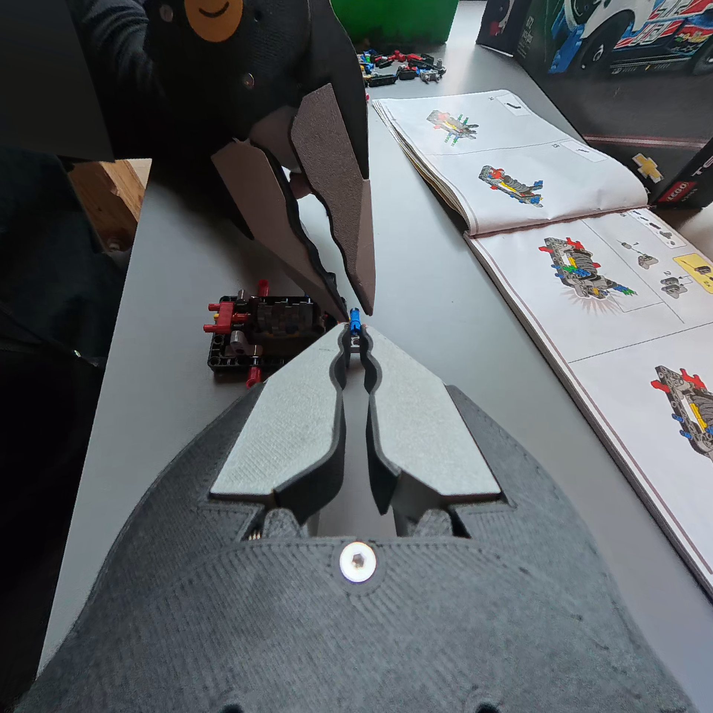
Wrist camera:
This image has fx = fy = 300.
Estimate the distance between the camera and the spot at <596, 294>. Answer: 23.3 centimetres.
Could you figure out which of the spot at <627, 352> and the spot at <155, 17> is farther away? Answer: The spot at <627, 352>.
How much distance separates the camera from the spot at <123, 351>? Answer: 19.8 centimetres.
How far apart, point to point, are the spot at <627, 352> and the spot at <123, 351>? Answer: 34.3 centimetres.
